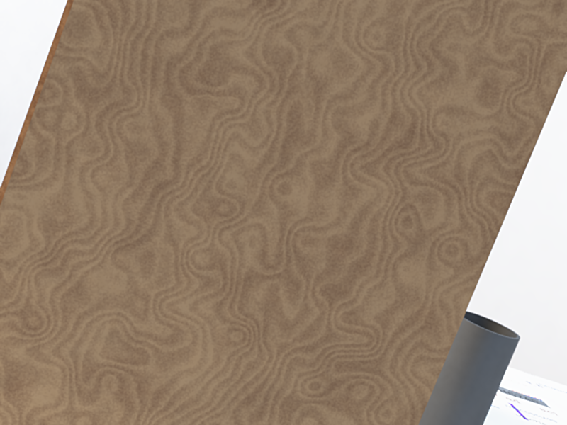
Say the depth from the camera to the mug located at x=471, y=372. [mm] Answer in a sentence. Looking through the camera, the mug located at x=471, y=372 is about 1206 millimeters away.
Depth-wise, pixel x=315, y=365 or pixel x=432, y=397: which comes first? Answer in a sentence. The nearer to the camera, of pixel x=315, y=365 and pixel x=432, y=397, is pixel x=315, y=365.
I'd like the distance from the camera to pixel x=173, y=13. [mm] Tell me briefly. The image puts pixel x=173, y=13 at a depth of 682 millimeters.
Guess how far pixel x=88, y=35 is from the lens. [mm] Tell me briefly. In camera coordinates, pixel x=88, y=35 has a depth of 679 millimeters.
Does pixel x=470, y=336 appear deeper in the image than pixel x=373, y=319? yep
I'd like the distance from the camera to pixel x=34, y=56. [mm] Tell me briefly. The range from the camera to pixel x=34, y=56 is 4720 millimeters.
